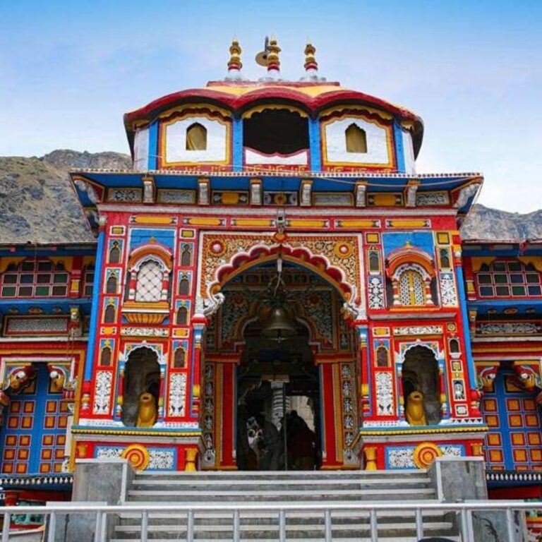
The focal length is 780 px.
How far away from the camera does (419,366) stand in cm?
1413

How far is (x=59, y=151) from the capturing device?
47.9 meters

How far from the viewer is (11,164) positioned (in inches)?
1604

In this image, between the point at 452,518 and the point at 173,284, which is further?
the point at 173,284

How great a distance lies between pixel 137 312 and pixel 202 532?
5115 millimetres

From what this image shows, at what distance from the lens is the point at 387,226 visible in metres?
14.0

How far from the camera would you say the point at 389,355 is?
1317 centimetres

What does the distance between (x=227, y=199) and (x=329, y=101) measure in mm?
2767

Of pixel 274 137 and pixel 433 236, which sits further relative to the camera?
pixel 274 137

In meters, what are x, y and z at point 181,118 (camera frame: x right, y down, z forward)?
(-1.71, -2.90, 14.91)

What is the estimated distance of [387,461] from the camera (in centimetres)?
1248

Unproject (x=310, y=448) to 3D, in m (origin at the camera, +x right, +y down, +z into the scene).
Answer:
(0.83, 3.69, 16.33)

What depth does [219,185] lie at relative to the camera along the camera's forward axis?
46.0 feet

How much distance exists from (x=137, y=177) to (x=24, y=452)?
5.64 meters

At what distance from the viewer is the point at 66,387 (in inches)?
583

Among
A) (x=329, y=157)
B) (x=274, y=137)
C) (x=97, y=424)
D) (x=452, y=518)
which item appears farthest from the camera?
(x=274, y=137)

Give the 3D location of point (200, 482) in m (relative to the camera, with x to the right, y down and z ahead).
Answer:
(-0.94, 2.82, 10.47)

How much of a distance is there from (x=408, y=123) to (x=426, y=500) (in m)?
7.79

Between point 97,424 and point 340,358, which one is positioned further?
point 340,358

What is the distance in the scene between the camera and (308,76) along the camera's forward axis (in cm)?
1758

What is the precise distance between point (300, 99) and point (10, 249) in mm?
6290

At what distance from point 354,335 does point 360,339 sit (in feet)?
5.37

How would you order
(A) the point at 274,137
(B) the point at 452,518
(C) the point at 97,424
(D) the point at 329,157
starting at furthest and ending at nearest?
(A) the point at 274,137 > (D) the point at 329,157 > (C) the point at 97,424 > (B) the point at 452,518
